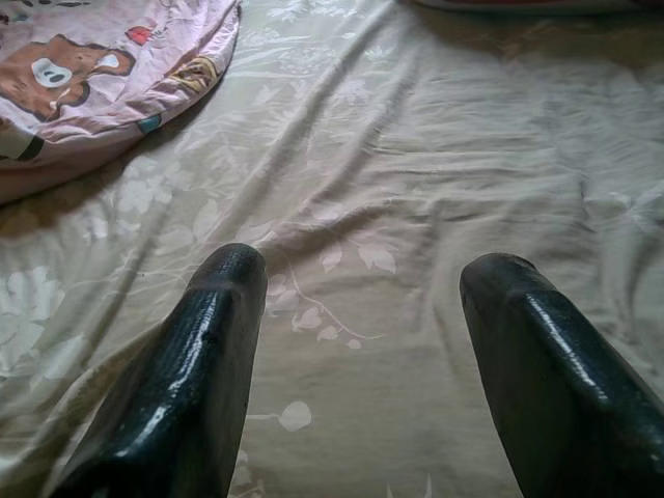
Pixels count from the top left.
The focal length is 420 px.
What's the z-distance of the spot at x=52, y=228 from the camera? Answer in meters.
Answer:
0.427
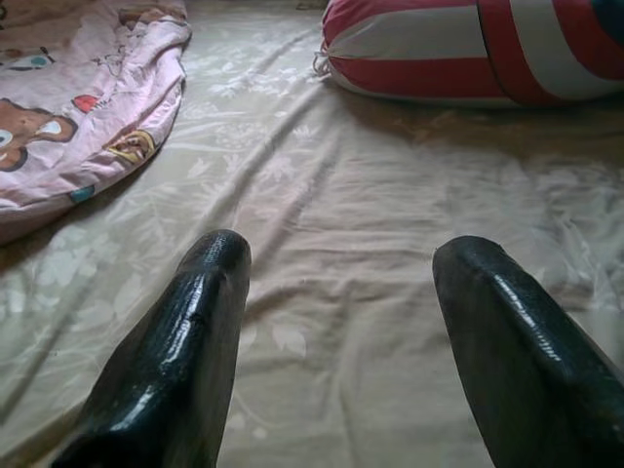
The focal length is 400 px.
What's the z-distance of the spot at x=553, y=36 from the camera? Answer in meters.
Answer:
0.581
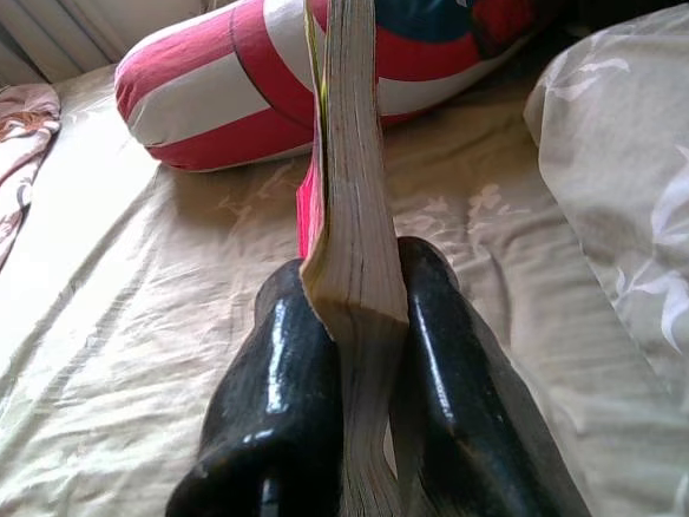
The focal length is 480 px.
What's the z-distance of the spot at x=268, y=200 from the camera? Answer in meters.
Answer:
0.644
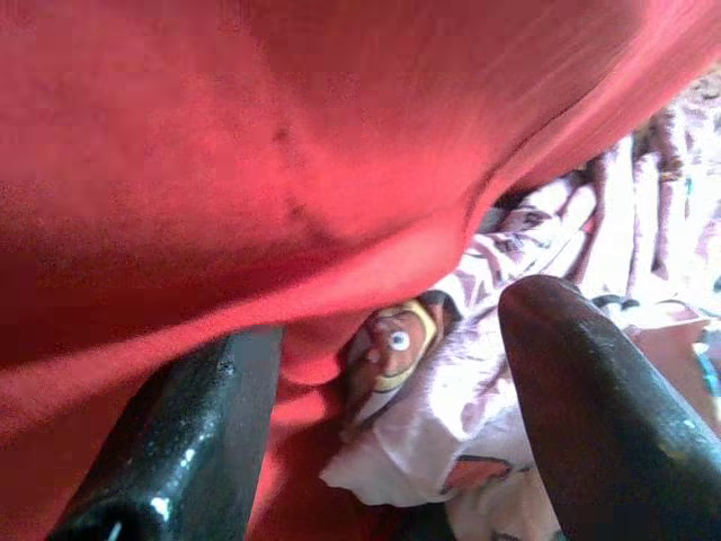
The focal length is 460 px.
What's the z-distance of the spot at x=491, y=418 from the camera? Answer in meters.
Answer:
0.321
